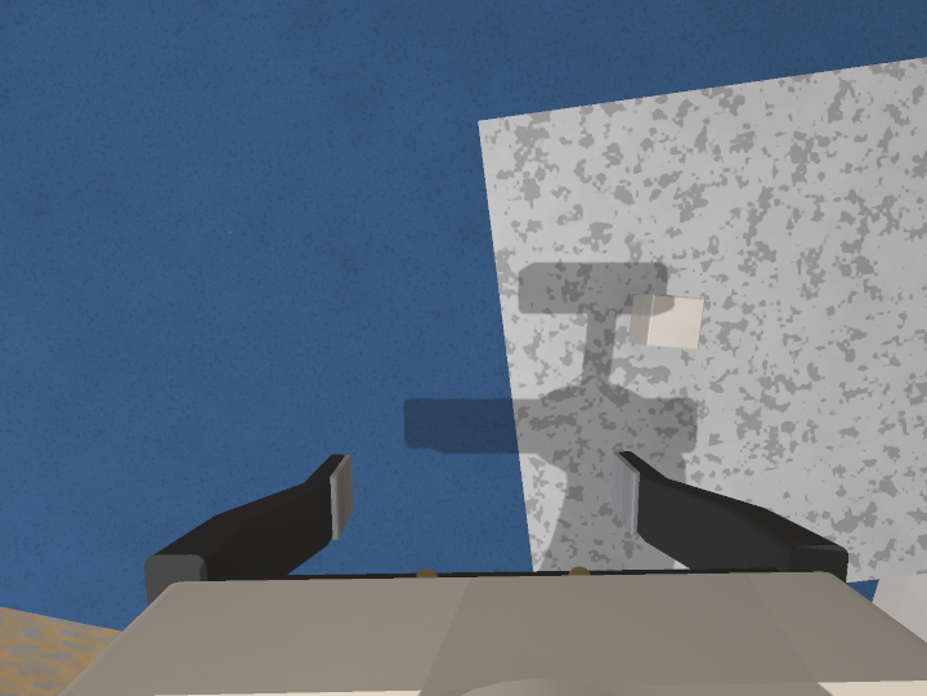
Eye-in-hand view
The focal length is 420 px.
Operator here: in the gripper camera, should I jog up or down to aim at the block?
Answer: up
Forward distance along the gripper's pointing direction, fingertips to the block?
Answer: 8.5 cm
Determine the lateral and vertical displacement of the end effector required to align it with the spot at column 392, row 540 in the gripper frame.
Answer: left 5.6 cm, down 9.6 cm
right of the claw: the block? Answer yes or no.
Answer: yes
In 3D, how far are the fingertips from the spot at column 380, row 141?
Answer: 22.2 cm
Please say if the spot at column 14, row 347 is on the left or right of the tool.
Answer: left
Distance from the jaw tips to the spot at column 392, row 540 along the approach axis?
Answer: 11.8 cm
